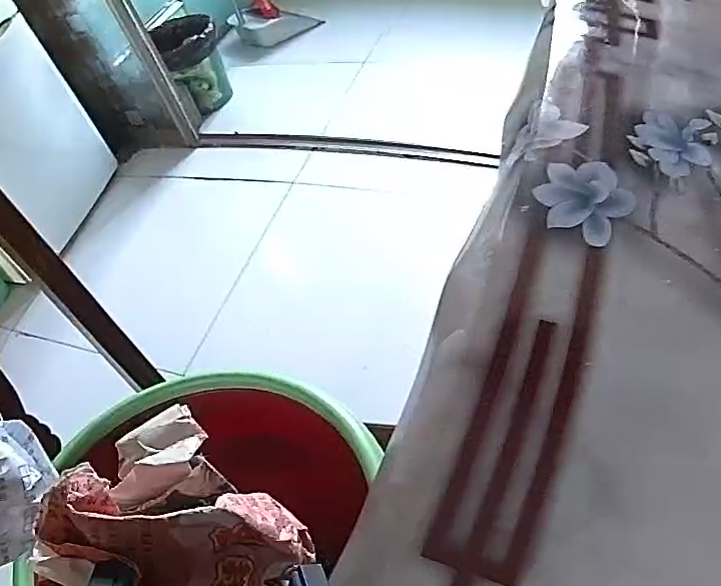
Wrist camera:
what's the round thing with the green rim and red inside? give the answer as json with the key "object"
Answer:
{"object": "trash bin"}
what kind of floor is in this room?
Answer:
white tiled floor
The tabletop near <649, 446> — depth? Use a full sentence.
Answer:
The camera sees the tabletop near <649, 446> at a depth of 0.24 metres.
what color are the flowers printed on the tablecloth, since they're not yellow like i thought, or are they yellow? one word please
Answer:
blue
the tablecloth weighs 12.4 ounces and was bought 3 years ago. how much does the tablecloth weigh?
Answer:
the tablecloth weighs 12.4 ounces.
